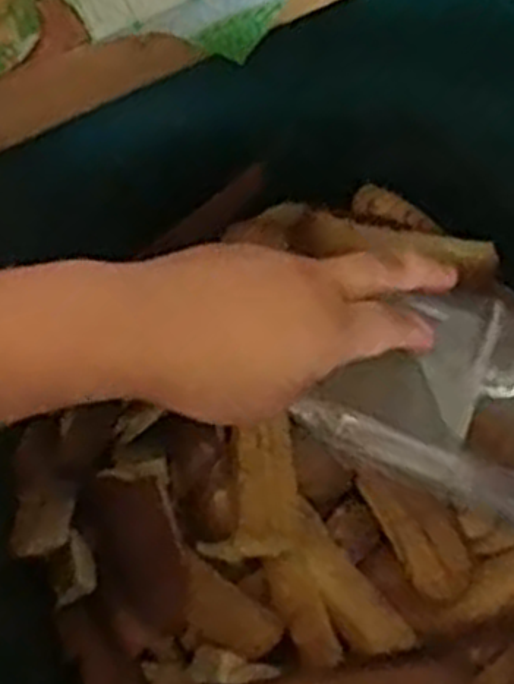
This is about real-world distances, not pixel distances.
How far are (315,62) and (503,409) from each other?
0.848ft

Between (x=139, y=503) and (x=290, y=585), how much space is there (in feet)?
0.342

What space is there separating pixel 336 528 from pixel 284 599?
2.76 inches

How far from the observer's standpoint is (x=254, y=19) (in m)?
0.456

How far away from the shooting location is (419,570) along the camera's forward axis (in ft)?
2.268

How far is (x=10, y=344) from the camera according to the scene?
362 mm

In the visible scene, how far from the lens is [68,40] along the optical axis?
0.417 metres

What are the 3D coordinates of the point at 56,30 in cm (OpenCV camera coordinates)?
(-7.6, -11.7, 41.6)

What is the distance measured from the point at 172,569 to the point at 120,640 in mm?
65

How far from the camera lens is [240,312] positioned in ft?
1.305

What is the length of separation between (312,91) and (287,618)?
31.7 centimetres

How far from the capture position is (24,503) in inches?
28.05

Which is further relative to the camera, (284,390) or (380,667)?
(380,667)

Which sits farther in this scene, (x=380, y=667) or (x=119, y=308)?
(x=380, y=667)

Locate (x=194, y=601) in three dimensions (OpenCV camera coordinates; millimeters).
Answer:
(-38, 155, 701)

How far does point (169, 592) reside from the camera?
69.1 cm

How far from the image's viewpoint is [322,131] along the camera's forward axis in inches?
27.62

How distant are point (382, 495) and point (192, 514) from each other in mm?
120

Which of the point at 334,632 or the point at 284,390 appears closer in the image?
the point at 284,390

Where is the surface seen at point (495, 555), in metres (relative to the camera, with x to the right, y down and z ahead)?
(0.148, 0.132, 0.727)

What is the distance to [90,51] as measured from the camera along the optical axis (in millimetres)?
428
